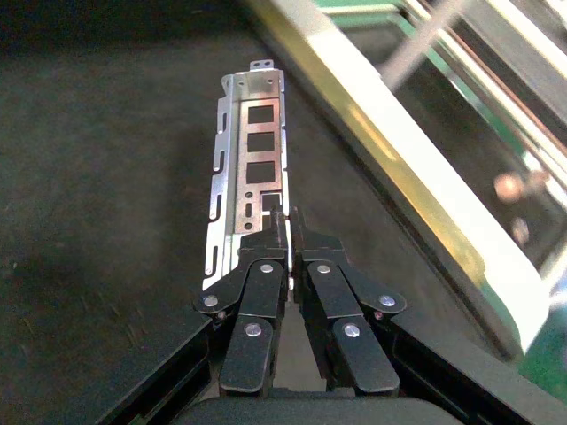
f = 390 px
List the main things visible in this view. A black two-fingered gripper, a long silver metal part with cutouts, a dark surface, and a pale edge with a yellow strip.
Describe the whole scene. A black gripper reaches up from the bottom of the view toward a long, shiny metal part with square holes and slots, which lies on a dark surface. A pale edge with a yellow strip runs diagonally along the right side. Beyond it is a blurry area with green edges and some small pinkish shapes.
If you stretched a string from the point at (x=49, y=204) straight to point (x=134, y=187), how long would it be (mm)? 54
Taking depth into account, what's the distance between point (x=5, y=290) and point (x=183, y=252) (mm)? 105
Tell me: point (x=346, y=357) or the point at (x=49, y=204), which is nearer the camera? point (x=346, y=357)
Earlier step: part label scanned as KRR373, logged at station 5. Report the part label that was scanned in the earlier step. KRR373
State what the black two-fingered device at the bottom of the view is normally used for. Gripping and picking up objects
